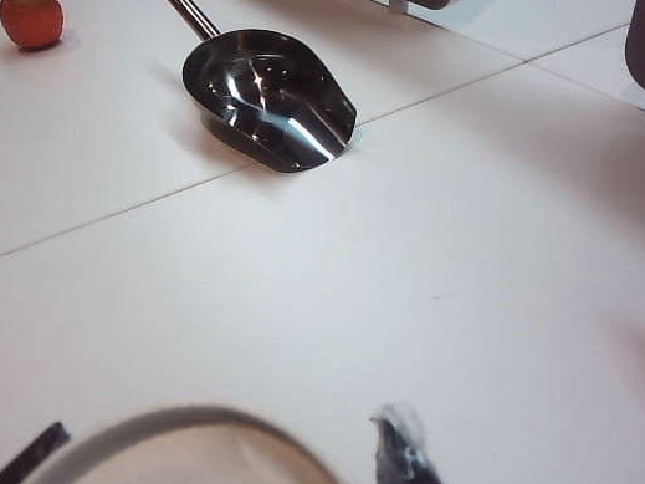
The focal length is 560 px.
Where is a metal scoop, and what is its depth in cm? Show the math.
Location: (272, 98)
Edge pixels: (185, 58), (351, 135)
Apparent size = √((351 - 185)² + (135 - 58)²) = 183 px
Physical size ≈ 16.3 cm
Depth = focal length × physical size / apparent size = 560 × 16.3 / 183 = 49.9 cm
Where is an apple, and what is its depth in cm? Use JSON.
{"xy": [31, 16], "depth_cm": 65.2}
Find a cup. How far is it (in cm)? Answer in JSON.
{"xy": [187, 464], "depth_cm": 26.3}
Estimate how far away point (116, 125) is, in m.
0.530
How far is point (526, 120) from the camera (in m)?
0.485
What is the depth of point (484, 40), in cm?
62.9
